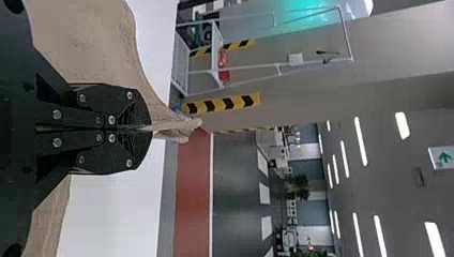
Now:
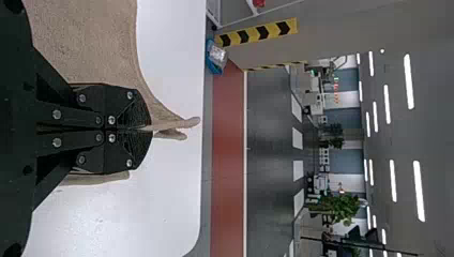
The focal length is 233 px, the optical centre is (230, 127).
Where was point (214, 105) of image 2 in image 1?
[179, 172]
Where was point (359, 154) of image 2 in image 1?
[324, 205]
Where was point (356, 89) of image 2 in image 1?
[316, 141]
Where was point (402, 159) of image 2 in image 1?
[364, 213]
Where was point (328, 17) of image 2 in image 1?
[287, 94]
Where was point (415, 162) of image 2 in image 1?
[376, 216]
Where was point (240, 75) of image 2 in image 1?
[207, 138]
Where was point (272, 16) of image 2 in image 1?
[237, 89]
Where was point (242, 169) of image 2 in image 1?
[207, 238]
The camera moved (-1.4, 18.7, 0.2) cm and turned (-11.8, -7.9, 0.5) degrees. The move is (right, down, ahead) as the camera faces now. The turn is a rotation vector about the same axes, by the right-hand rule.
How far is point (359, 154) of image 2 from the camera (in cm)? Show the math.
Same point in image 1: (324, 205)
Lens distortion: small
Without the rotation = (324, 205) rotated by (11.8, 7.9, -0.5) degrees = (359, 157)
Parallax in y = 157 - 154 = 3 px, too small to triangulate
Depth: about 1269.7 cm
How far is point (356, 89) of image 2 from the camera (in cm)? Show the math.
Same point in image 1: (316, 141)
Lens distortion: small
Without the rotation = (316, 141) rotated by (11.8, 7.9, -0.5) degrees = (356, 91)
Parallax in y = 91 - 89 = 2 px, too small to triangulate
Depth: about 1248.0 cm
